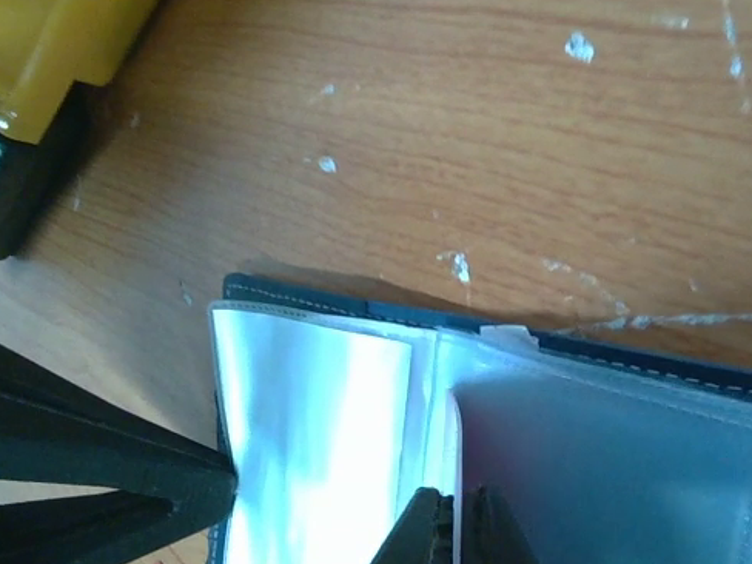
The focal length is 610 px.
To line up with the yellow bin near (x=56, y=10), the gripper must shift left.
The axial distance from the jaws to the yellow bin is eleven centimetres.
